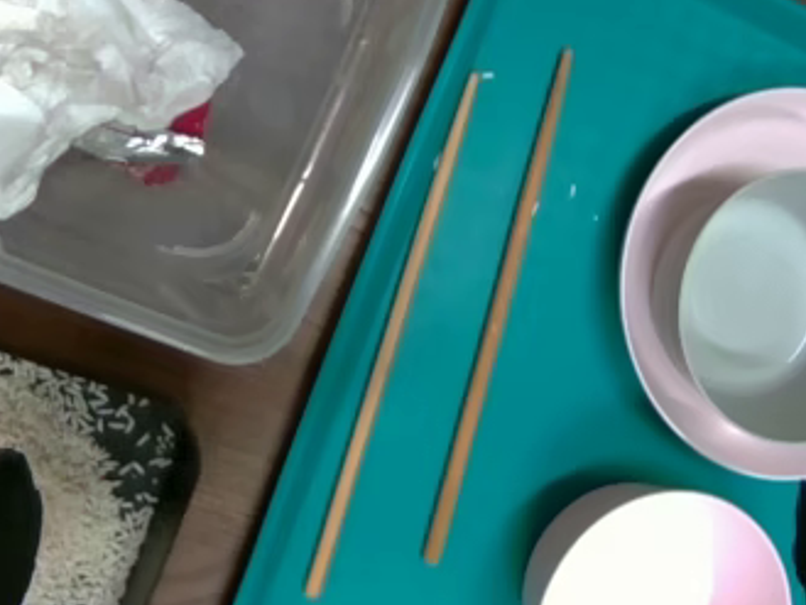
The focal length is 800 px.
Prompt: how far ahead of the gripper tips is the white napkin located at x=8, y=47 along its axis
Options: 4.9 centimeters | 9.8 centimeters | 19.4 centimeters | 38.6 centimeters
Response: 19.4 centimeters

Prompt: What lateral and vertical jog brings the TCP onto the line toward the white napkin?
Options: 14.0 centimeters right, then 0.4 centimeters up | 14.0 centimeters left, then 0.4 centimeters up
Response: 14.0 centimeters left, then 0.4 centimeters up

